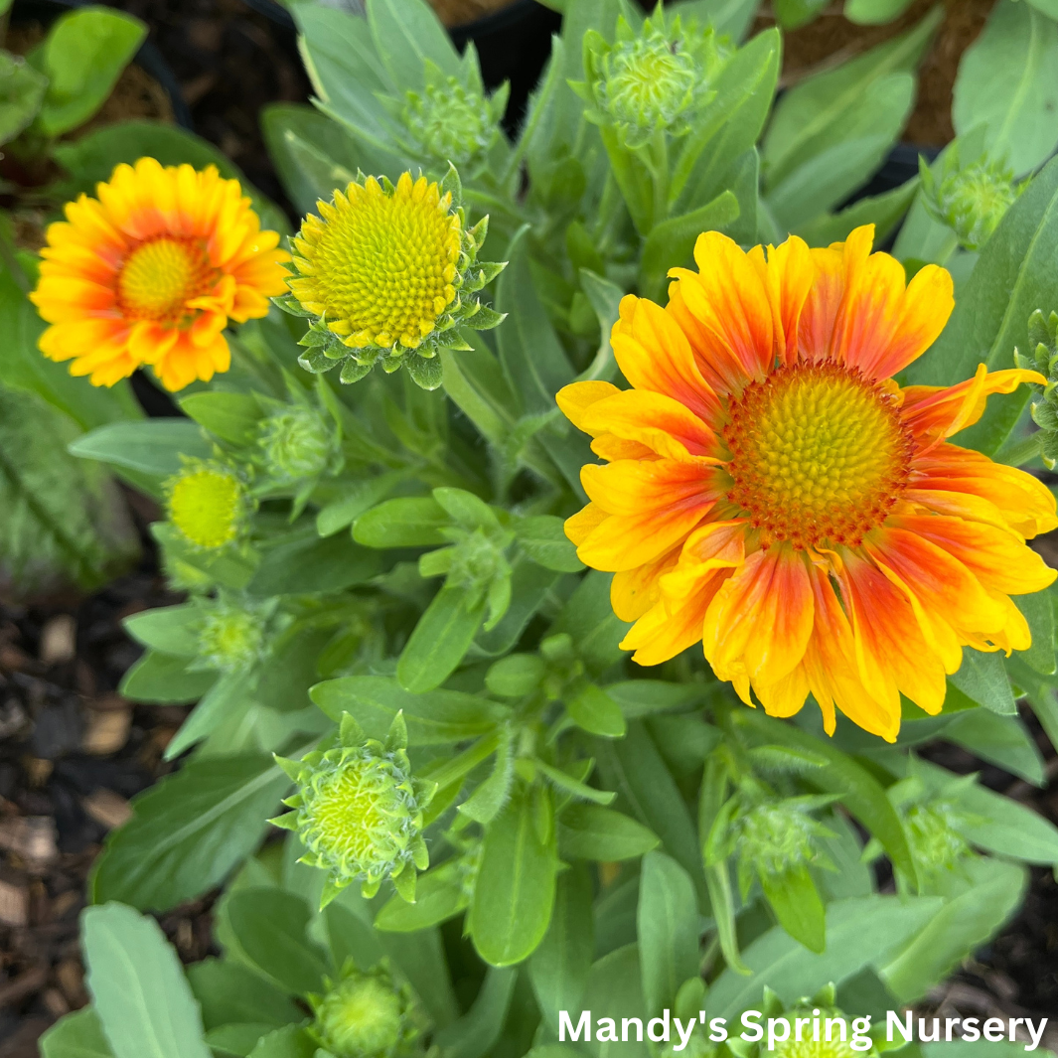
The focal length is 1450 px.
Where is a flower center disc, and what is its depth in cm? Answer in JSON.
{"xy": [817, 455], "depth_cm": 22.8}
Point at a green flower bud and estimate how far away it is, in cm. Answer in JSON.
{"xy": [361, 811], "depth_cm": 22.8}
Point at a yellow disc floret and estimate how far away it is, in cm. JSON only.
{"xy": [389, 277], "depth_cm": 21.9}
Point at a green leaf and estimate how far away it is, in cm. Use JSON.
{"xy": [835, 964], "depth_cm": 28.0}
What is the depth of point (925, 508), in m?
0.233
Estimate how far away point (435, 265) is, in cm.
22.3
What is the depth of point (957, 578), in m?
0.219
